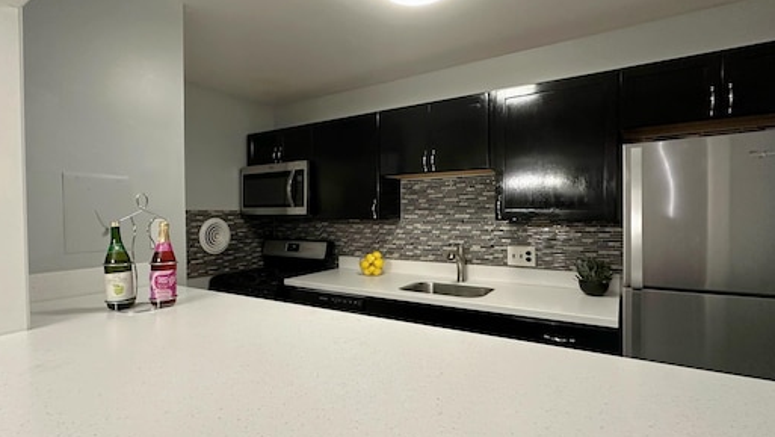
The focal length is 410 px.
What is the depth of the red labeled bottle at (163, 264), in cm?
123.3
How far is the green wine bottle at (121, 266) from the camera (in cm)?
119.7
